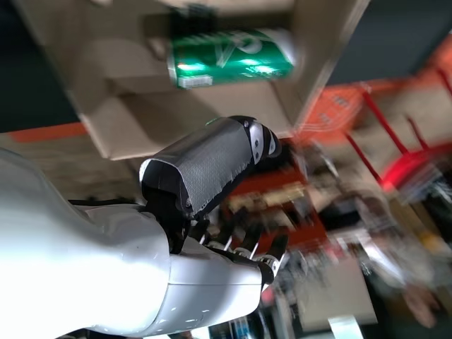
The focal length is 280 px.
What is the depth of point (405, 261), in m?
2.015
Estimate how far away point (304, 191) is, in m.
1.551
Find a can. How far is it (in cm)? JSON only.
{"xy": [234, 56], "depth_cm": 27.1}
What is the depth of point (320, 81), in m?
0.269
